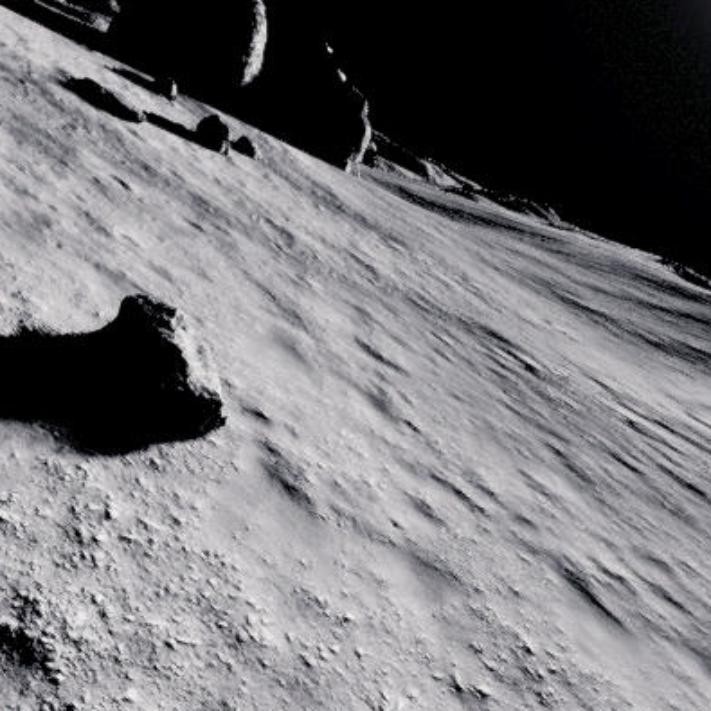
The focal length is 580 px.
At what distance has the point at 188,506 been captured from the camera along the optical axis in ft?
16.1

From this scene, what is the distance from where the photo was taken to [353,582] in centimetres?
507

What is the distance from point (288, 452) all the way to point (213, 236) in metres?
8.23

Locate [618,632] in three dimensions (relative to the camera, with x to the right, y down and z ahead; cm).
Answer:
(316, 332, 647)

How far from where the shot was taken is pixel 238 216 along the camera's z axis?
55.3 feet

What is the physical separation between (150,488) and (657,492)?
37.3 feet

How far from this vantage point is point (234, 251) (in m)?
13.4

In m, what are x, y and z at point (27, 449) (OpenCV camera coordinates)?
(-2.62, 0.77, 4.59)

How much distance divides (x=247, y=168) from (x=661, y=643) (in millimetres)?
24216

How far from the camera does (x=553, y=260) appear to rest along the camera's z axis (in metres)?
60.6

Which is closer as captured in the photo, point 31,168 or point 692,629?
point 692,629

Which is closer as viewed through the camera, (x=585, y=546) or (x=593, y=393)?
(x=585, y=546)

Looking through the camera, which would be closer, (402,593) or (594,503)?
(402,593)

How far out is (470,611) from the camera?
5533 mm

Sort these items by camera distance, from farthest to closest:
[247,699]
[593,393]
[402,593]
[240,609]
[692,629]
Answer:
[593,393], [692,629], [402,593], [240,609], [247,699]

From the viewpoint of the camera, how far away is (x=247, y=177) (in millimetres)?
24192

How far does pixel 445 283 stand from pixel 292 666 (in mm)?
23620

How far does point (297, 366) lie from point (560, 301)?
105ft

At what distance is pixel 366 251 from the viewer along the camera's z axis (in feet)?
78.3

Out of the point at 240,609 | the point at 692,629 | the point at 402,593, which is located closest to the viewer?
the point at 240,609

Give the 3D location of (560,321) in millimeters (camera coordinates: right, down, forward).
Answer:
(10996, -1662, 31174)

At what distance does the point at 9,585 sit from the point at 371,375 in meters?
7.63

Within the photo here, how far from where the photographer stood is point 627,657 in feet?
19.9
